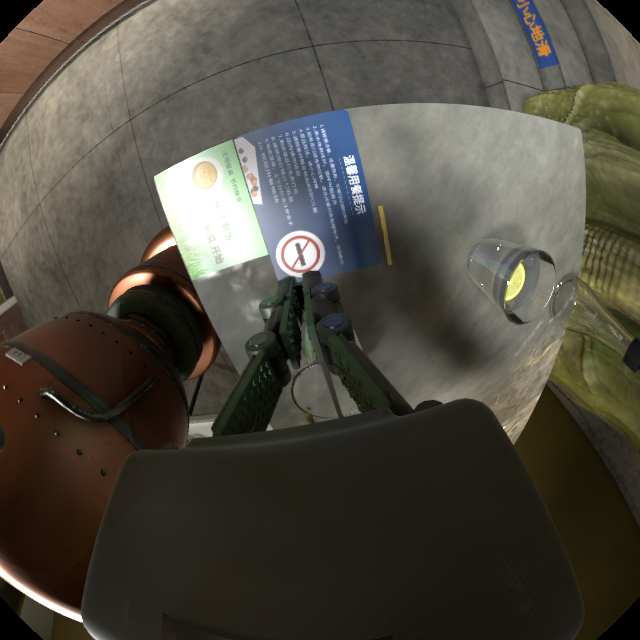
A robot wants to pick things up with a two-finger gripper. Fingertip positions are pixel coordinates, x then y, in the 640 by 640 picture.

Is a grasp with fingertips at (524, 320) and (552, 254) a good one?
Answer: No

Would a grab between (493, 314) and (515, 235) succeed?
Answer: Yes

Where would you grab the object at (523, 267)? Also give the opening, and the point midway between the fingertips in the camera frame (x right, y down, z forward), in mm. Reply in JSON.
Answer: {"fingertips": [[482, 303], [515, 234]], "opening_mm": 90, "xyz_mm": [204, -57, 235]}

